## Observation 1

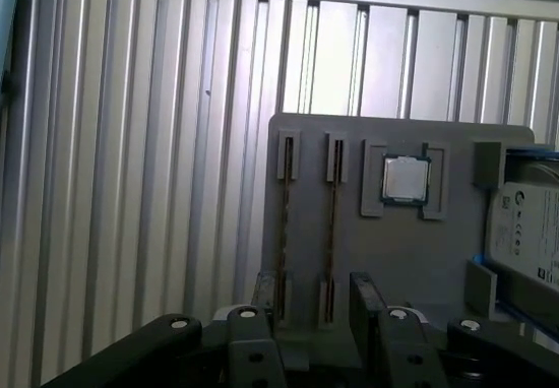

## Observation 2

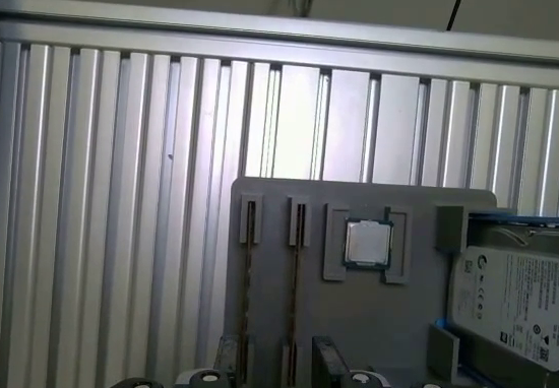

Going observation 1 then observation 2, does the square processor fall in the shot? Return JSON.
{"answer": "yes"}
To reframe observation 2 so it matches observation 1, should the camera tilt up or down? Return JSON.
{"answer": "down"}
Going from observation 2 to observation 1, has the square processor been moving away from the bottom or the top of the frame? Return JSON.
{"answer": "the bottom"}
